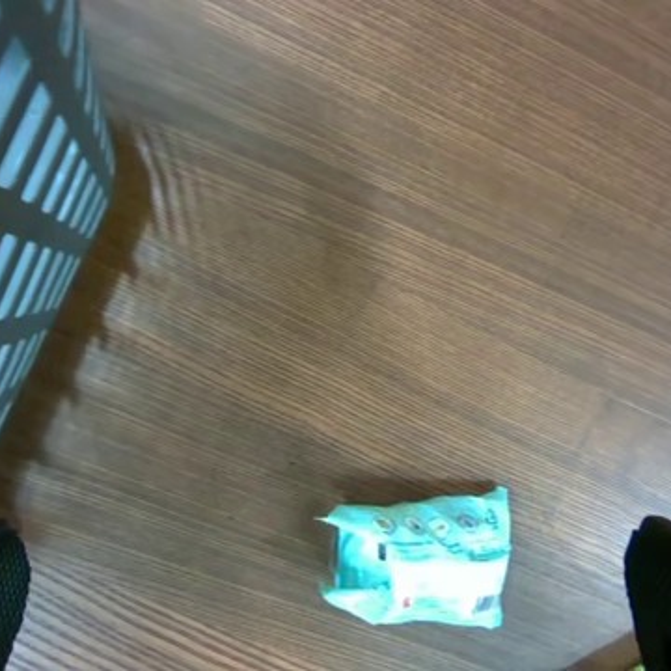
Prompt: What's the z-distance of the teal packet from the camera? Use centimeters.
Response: 31.3

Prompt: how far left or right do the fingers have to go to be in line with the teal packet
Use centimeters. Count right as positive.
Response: 4.5

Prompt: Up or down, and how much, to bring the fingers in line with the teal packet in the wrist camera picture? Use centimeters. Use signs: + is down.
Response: 16.8

